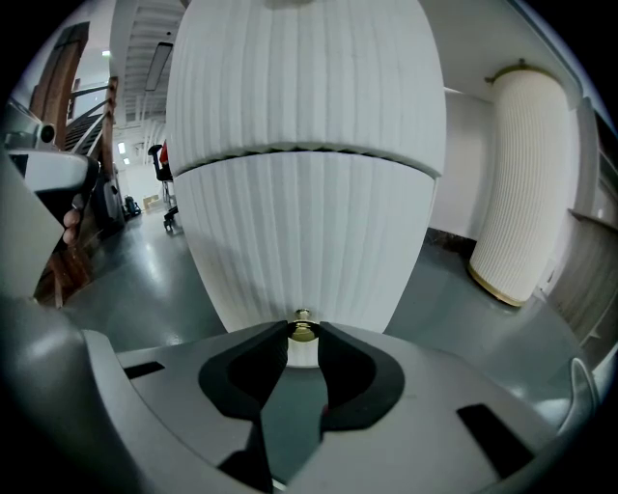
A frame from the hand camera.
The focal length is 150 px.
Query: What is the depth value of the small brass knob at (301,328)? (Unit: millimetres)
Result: roughly 102 millimetres
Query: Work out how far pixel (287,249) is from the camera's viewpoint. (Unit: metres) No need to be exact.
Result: roughly 0.10 metres
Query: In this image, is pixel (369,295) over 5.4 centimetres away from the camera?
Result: yes
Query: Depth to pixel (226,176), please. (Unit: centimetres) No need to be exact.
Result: roughly 7 centimetres
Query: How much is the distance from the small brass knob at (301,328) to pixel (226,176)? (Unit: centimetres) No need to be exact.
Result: roughly 12 centimetres
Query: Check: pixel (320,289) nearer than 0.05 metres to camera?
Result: no
